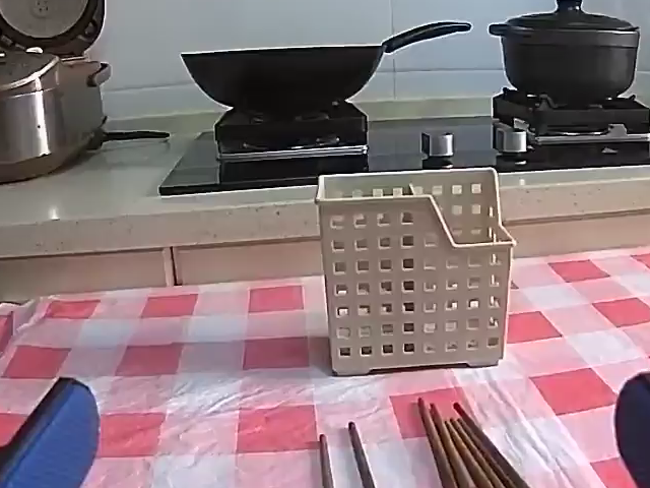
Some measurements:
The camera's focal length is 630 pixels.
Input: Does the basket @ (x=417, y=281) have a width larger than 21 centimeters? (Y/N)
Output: N
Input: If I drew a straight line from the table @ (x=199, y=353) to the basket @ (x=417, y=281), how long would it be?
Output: Approximately 21.0 centimeters
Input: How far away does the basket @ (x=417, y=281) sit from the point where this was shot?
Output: Approximately 47.1 centimeters
